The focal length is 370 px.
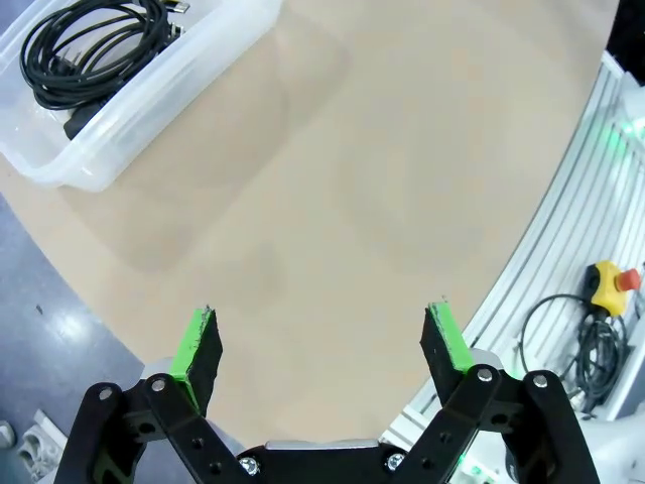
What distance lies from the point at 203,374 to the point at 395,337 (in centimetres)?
26.6

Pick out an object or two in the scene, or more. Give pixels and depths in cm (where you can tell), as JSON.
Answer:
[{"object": "bare tan table", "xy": [382, 182], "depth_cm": 36.7}, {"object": "clear plastic bin", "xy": [151, 96]}]

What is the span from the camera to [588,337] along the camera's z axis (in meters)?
0.505

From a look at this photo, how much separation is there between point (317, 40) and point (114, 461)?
0.430 metres

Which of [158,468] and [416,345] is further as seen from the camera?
[158,468]

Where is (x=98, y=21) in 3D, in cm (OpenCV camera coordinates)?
(-27.2, -27.4, 32.2)

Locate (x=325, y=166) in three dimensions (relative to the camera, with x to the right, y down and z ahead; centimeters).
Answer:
(0.3, -8.1, 36.1)

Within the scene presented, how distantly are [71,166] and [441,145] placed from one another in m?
0.364

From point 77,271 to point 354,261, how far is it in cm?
28.6

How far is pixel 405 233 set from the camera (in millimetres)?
364

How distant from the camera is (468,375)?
0.096 m

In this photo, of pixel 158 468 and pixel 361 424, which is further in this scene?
pixel 158 468

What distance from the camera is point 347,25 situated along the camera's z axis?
388 millimetres

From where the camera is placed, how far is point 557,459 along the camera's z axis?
6.3cm

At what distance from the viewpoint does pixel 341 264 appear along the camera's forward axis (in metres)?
0.352

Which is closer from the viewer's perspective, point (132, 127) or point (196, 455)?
point (196, 455)

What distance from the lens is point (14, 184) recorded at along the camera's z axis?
1.039 feet

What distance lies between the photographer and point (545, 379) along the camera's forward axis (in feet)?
0.297
